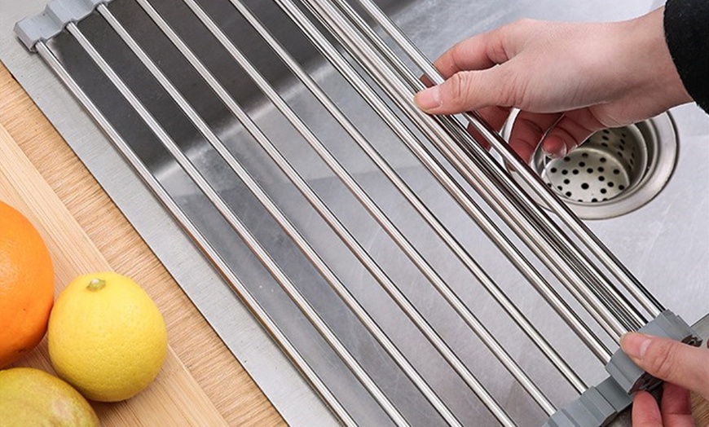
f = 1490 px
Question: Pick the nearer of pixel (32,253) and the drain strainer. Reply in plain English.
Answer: Pixel (32,253) and the drain strainer differ in depth, and the closer of them is pixel (32,253).

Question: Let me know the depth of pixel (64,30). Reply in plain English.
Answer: The estimated depth of pixel (64,30) from the camera is 32.9 inches.

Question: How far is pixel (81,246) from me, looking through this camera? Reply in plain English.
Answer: From the lens, pixel (81,246) is about 29.9 inches away.

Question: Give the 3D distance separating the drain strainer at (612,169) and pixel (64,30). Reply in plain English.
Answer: Measured in 3D, the distance from the drain strainer at (612,169) to pixel (64,30) is 15.9 inches.

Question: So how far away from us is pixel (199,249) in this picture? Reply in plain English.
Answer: From where the picture was taken, pixel (199,249) is about 30.9 inches away.

